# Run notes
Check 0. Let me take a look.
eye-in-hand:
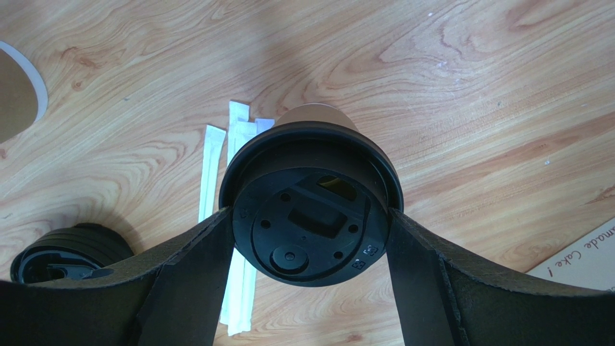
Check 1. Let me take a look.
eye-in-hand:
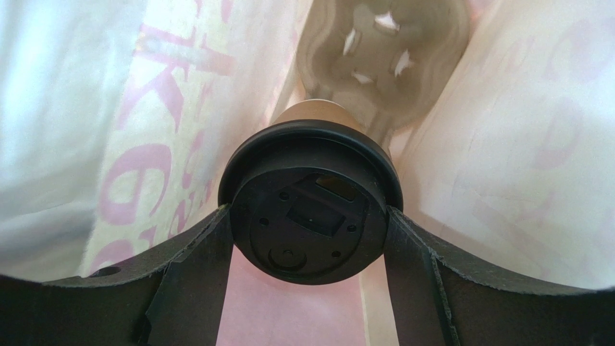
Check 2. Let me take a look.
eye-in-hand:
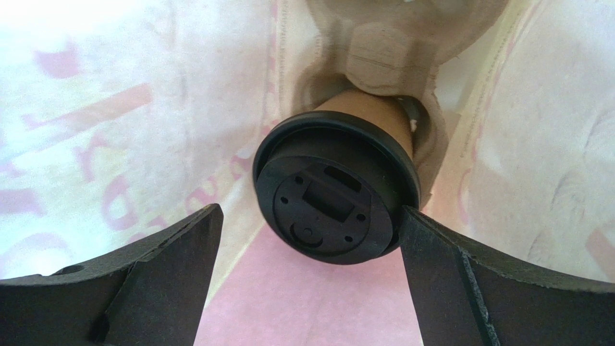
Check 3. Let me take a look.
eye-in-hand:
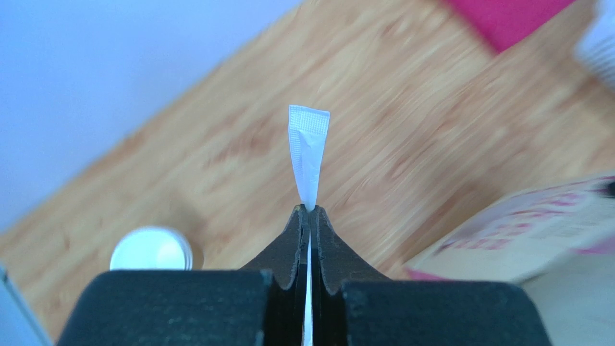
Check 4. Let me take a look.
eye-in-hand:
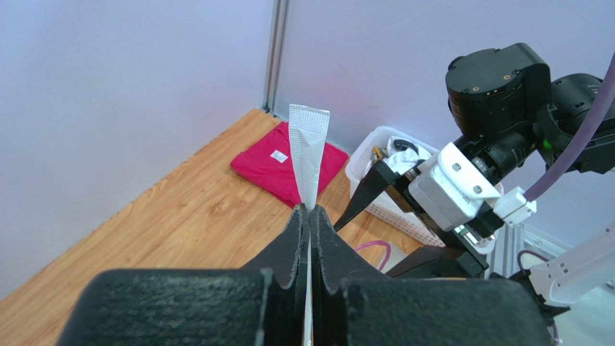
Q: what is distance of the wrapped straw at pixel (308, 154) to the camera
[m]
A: 0.132m.
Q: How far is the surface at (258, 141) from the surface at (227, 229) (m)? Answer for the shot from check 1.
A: 0.040m.
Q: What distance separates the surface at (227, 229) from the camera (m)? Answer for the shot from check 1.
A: 0.131m.
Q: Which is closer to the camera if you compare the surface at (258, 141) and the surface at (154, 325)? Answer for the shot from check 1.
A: The surface at (154, 325).
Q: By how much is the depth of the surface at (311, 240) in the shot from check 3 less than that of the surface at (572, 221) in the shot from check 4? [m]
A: 0.692m.
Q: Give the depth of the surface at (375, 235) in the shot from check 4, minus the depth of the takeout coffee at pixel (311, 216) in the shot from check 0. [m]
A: 0.583m.
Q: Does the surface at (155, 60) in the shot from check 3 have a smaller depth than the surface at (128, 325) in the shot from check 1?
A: No.
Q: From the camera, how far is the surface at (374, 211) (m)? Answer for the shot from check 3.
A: 0.495m.
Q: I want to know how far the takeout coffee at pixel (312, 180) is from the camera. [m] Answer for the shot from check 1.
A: 0.132m.
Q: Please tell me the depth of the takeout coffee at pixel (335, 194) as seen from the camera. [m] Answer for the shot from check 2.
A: 0.152m.
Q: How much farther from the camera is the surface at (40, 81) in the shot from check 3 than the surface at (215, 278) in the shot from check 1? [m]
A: 0.239m.
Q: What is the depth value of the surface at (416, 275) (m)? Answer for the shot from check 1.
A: 0.100m.
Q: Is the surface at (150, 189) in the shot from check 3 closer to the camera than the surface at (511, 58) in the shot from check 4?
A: No.
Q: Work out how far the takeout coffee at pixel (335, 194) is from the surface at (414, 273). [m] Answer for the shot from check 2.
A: 0.050m.
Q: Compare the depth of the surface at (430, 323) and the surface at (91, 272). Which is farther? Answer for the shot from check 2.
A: The surface at (430, 323).
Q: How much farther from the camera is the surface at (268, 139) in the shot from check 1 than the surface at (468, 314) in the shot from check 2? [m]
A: 0.053m.
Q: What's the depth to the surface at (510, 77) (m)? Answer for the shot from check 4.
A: 0.229m.
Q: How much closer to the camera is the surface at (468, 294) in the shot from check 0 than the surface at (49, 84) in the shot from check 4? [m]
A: 0.331m.
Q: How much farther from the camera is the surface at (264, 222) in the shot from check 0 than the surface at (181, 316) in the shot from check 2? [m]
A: 0.042m.
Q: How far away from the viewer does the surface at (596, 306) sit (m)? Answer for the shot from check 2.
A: 0.047m.
